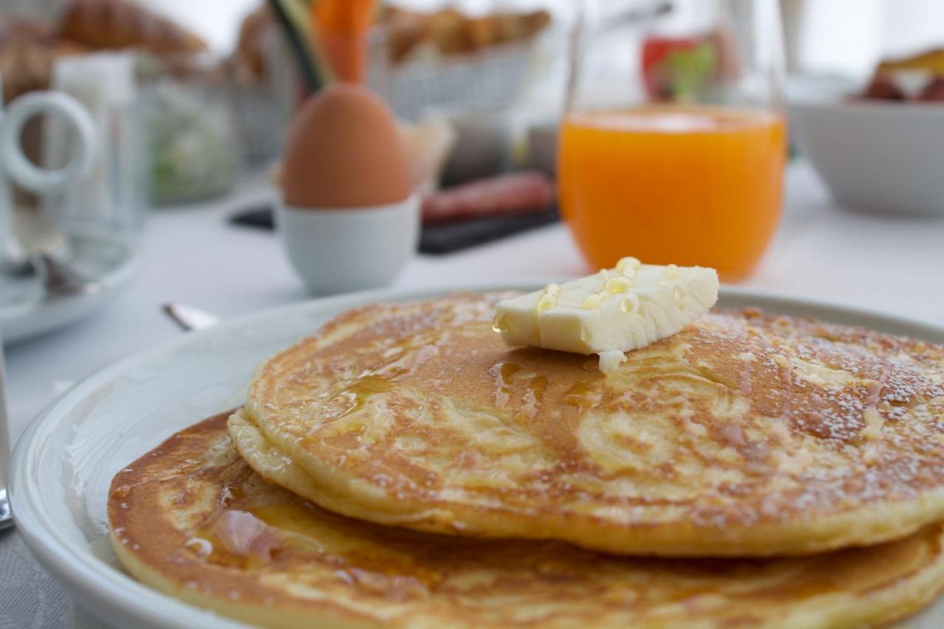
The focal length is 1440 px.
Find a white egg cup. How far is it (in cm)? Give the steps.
Pixel: (349, 244)
Edge pixels: (285, 248), (417, 238)
Size in pixels = sqrt((417 - 285)^2 + (248 - 238)^2) = 132 px
Real size: about 4.7 cm
Distance from the camera = focal length * real size / size in pixels = 1440 * 4.7 / 132 = 51.3 cm
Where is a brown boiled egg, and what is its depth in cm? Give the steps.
Pixel: (344, 153)
Edge pixels: (282, 175), (400, 133)
Size in pixels = sqrt((400 - 282)^2 + (175 - 133)^2) = 125 px
Real size: about 4.4 cm
Distance from the camera = focal length * real size / size in pixels = 1440 * 4.4 / 125 = 50.7 cm
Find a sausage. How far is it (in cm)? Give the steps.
Pixel: (491, 197)
Edge pixels: (423, 209), (553, 188)
Size in pixels = sqrt((553 - 423)^2 + (209 - 188)^2) = 132 px
Real size: about 5.7 cm
Distance from the camera = focal length * real size / size in pixels = 1440 * 5.7 / 132 = 62.2 cm
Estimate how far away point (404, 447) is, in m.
0.323
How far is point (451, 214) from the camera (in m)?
0.610
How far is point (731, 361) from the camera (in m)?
0.336
